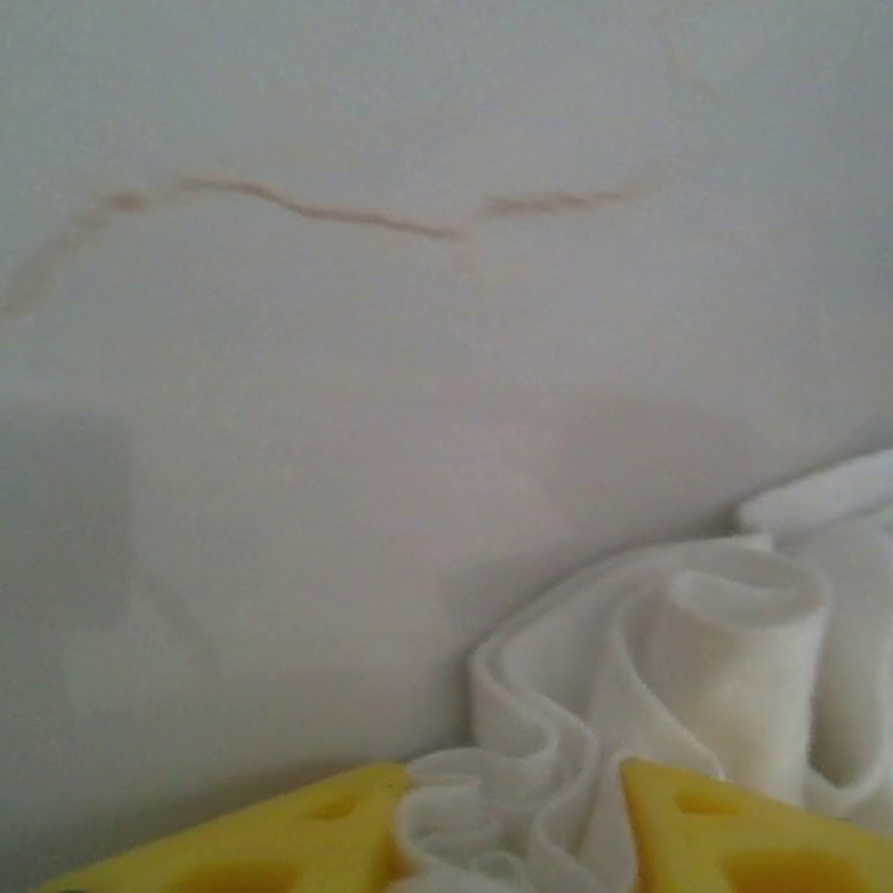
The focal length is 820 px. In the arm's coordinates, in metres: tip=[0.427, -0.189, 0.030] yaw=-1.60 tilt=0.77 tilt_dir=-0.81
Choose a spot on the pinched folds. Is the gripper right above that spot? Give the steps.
Pinched folds: pixel (533, 827)
Going straight down, the gripper lands at: (515, 805)
Gap right in the image ~ -0.004 m
Gap up in the image ~ 0.001 m
Image right, in the arm's axes = (cos(yaw), sin(yaw)) = (cos(-1.60), sin(-1.60)) = (-0.029, -1.000)
Image up, in the arm's axes = (-sin(yaw), cos(yaw)) = (1.000, -0.029)
Move = gap right * image right + gap up * image up = -0.004 * (-0.029, -1.000) + 0.001 * (1.000, -0.029) = (0.001, 0.004) m
New position = tip + move = (0.427, -0.189) + (0.001, 0.004) = (0.428, -0.185) m
Distance to move = sqrt(0.001**2 + 0.004**2) = 0.004 m
Lined up (within 0.02 m)? 0.004 < 0.02, so yes
